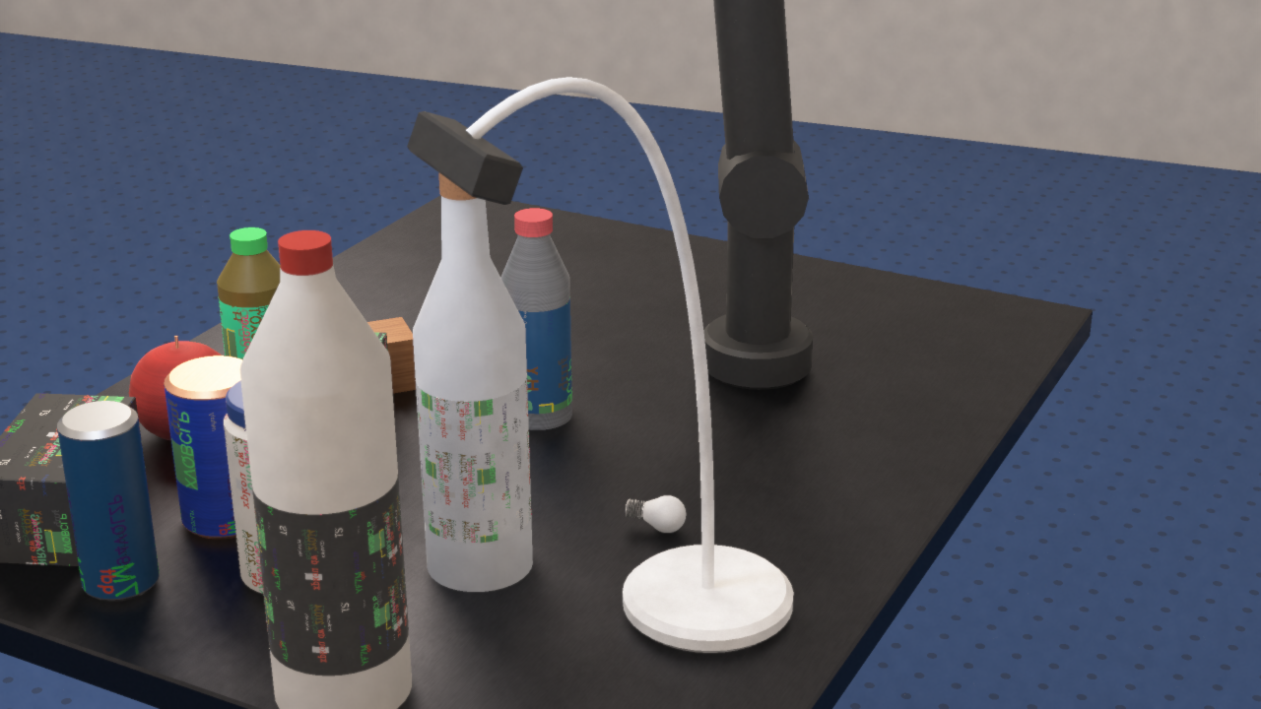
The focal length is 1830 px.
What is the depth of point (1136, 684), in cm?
227.4
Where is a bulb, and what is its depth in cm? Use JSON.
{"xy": [658, 512], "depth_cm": 133.6}
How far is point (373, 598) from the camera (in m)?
1.111
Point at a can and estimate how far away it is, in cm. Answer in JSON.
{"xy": [108, 500], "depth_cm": 123.2}
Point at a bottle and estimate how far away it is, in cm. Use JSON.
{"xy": [472, 411], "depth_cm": 121.8}
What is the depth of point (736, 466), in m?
1.441
